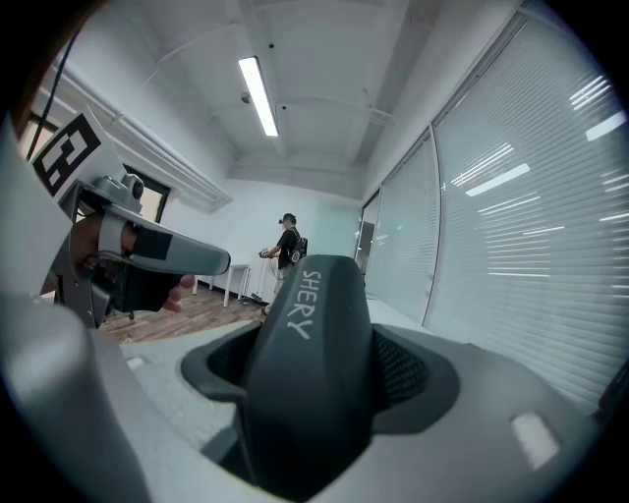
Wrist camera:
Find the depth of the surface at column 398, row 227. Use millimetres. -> 1311
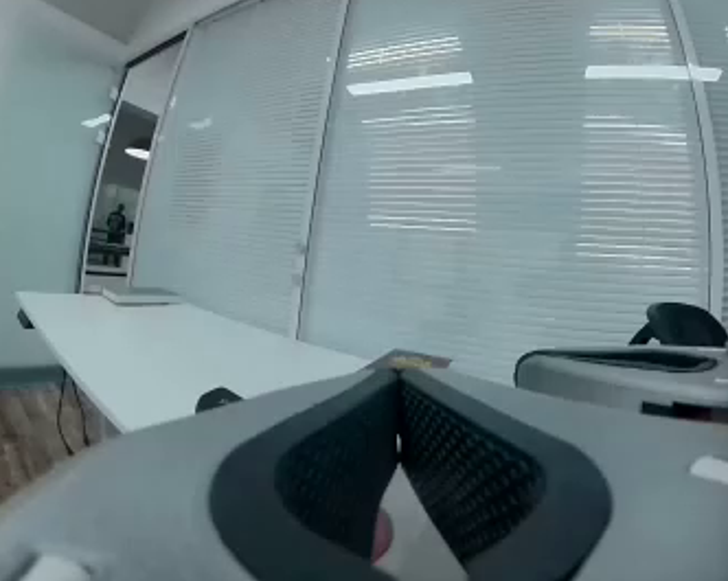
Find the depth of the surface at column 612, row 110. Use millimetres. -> 632
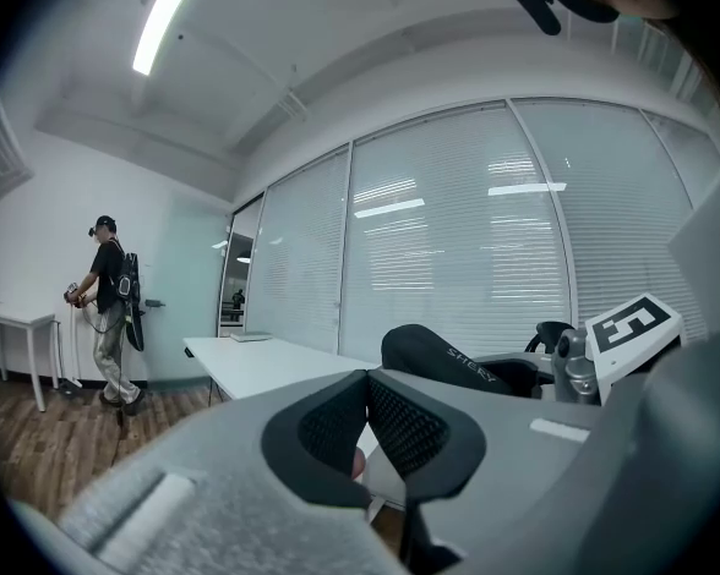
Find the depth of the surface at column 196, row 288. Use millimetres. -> 1987
